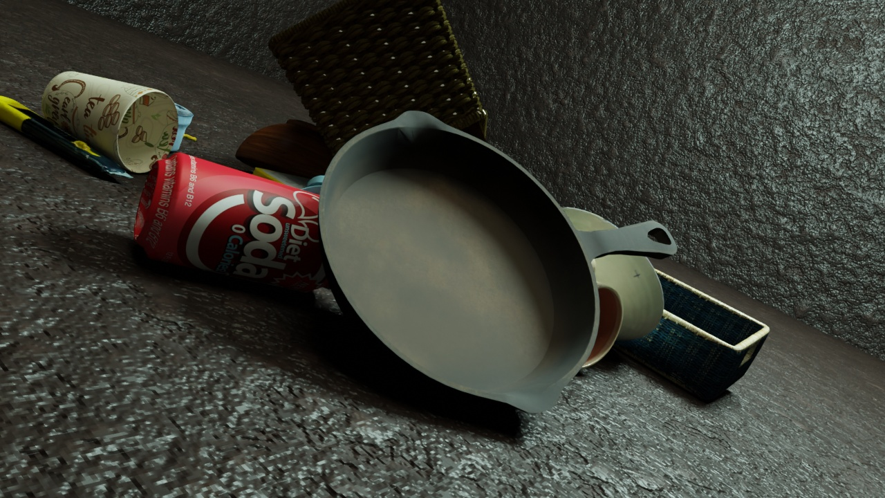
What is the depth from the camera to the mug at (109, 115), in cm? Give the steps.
Opposite edges: (54, 76), (171, 150)
True size across the line of sight ≈ 13.6 cm
Apparent size = √((171 − 54)² + (150 − 76)²) = 138 px
Focal length ≈ 630 px
Depth = focal length × true size ÷ apparent size = 630 × 13.6 ÷ 138 = 62.1 cm
